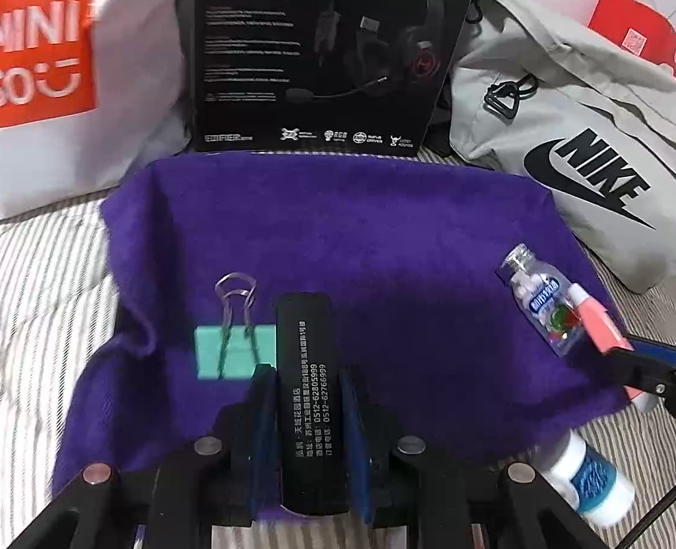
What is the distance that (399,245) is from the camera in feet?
0.839

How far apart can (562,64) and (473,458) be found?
30.7 centimetres

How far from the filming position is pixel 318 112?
0.931 ft

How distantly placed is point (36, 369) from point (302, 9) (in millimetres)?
291

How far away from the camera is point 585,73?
0.239m

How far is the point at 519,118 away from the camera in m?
0.282

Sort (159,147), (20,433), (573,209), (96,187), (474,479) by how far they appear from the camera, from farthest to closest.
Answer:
1. (573,209)
2. (159,147)
3. (96,187)
4. (20,433)
5. (474,479)

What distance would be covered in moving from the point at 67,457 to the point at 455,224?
0.959 ft

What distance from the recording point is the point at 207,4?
0.188m

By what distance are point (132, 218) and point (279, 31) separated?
0.546 feet

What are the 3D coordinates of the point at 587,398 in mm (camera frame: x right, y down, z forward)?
(175, 83, 199)

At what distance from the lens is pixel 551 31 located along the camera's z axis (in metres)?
0.205

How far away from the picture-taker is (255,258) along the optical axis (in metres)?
0.224

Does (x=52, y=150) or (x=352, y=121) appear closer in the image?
(x=52, y=150)

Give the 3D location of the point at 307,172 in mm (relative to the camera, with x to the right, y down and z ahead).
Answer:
(-20, -71, 248)

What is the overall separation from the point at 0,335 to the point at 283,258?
198 millimetres

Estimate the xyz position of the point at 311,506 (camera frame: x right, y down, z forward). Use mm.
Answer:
(-7, 69, 93)

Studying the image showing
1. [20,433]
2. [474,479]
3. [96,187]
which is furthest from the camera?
[96,187]

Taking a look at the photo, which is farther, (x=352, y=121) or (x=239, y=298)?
(x=352, y=121)

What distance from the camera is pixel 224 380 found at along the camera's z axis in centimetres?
17.2

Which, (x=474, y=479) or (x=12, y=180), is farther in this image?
(x=12, y=180)

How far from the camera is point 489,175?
0.288 metres

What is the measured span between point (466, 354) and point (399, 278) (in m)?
0.065
